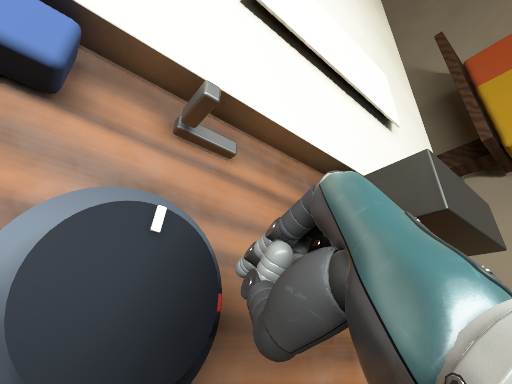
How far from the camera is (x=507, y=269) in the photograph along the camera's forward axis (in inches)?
49.83

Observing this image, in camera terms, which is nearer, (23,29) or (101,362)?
(101,362)

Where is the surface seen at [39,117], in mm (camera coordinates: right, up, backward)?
(-158, 54, -196)

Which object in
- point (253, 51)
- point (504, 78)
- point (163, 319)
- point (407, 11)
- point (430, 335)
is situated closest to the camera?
point (430, 335)

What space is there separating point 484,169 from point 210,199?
69.10 inches

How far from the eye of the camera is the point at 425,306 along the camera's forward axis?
65mm

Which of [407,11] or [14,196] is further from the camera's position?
[407,11]

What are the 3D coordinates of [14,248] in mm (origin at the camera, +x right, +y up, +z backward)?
(-132, -31, -147)

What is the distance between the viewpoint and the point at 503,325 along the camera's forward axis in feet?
0.175

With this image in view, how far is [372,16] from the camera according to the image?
0.889 metres

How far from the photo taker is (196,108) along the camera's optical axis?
0.761 ft

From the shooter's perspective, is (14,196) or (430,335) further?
(14,196)

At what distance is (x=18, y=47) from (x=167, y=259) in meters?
0.163

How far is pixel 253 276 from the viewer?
15.0cm

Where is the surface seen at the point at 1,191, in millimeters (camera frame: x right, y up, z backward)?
(-159, 0, -168)

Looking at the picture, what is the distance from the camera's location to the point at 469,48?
171.7 centimetres

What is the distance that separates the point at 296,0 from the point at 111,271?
0.477 metres

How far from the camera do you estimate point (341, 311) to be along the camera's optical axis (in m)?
0.091

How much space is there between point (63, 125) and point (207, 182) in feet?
0.411

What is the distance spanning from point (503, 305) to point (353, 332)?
3.7 centimetres

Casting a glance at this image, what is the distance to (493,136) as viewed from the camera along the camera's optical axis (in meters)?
1.101

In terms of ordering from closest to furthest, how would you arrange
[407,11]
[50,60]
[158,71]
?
[50,60] < [158,71] < [407,11]

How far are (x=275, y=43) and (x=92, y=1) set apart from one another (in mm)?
241
